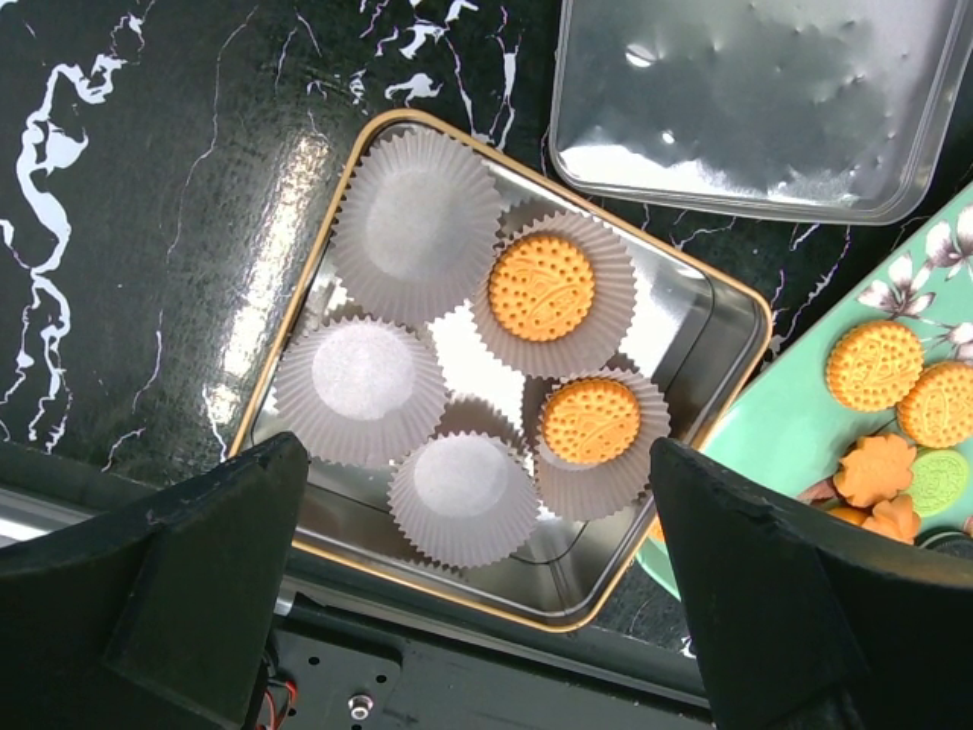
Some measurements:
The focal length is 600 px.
how far in front of the tool tip is the tray @ (x=697, y=338), along the approach
Tell me briefly.
Answer:
Approx. 12.4 centimeters.
How far does the tray @ (x=697, y=338) sit to either side of the jaws? Tell me briefly.
Answer:
10.6 centimeters to the right or so.
do i go right to grab the green cookie?
Answer:
Yep.
